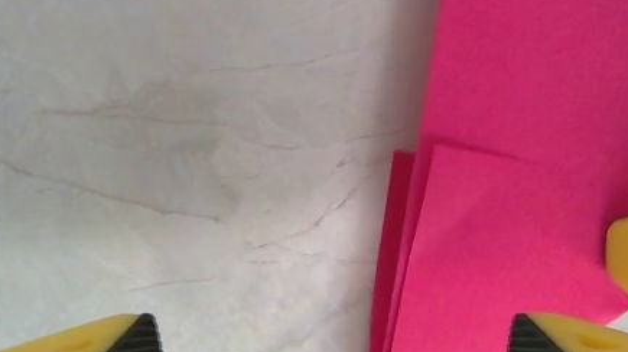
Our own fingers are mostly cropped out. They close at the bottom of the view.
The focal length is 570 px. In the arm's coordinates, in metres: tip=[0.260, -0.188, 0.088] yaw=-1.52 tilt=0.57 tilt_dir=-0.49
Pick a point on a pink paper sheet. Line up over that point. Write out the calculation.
Pink paper sheet: pixel (617, 49)
Spot straight below the gripper: (252, 262)
Offset right in the image ≈ 0.104 m
Offset up in the image ≈ 0.061 m
Image right, in the arm's axes = (cos(yaw), sin(yaw)) = (cos(-1.52), sin(-1.52)) = (0.051, -0.999)
Image up, in the arm's axes = (-sin(yaw), cos(yaw)) = (0.999, 0.051)
Move = offset right × image right + offset up × image up = 0.104 × (0.051, -0.999) + 0.061 × (0.999, 0.051) = (0.066, -0.101) m
New position = tip + move = (0.260, -0.188) + (0.066, -0.101) = (0.326, -0.289) m
Distance to move = √(0.066² + (-0.101)²) = 0.121 m
Lined up to begin with (within 0.02 m)? 0.121 ≥ 0.02, so no
